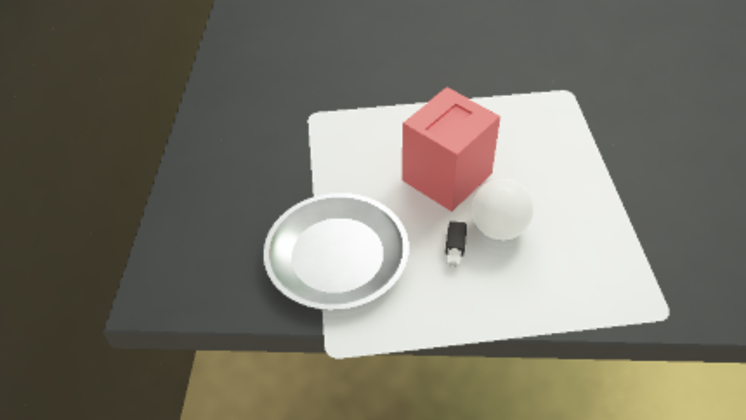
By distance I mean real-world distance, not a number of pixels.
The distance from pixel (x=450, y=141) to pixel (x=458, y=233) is 8.6 cm.
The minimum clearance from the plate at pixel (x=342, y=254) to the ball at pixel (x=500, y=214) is 6.3 cm.
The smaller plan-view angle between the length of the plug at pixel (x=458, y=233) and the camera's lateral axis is 80 degrees.
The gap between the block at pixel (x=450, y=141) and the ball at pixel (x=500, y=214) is 1.9 cm.
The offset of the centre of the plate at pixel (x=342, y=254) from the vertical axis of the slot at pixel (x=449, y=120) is 14.2 cm.
